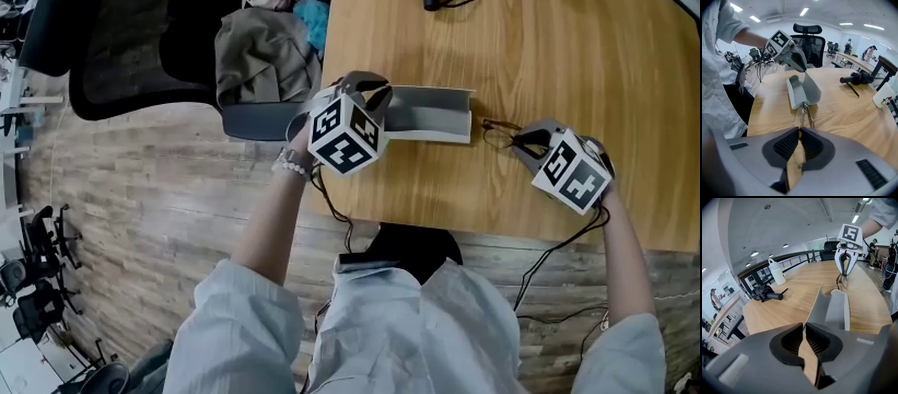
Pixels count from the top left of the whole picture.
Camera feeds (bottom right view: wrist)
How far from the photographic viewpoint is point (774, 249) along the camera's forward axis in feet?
14.63

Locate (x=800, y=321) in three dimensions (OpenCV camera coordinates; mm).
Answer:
(1, 77, 165)

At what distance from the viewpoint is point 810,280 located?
363mm

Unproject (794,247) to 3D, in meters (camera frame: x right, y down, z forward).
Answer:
(-0.696, -5.119, 4.987)

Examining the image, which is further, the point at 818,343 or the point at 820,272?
the point at 820,272

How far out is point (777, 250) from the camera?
468.4 centimetres

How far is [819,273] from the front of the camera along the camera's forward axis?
1.416 ft

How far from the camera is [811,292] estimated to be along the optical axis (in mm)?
261

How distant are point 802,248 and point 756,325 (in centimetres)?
722.4

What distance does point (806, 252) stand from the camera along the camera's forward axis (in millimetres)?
1280

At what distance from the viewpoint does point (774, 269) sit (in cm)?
38.6

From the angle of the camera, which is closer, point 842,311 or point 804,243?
point 842,311

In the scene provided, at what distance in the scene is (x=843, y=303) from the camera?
0.506ft

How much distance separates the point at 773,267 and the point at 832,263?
0.66 metres

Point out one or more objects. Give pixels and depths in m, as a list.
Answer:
- case [836,309]: 0.152 m

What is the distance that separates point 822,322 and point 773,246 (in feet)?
21.37

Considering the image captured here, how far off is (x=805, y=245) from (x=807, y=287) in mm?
7186

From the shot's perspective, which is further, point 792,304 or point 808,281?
point 808,281
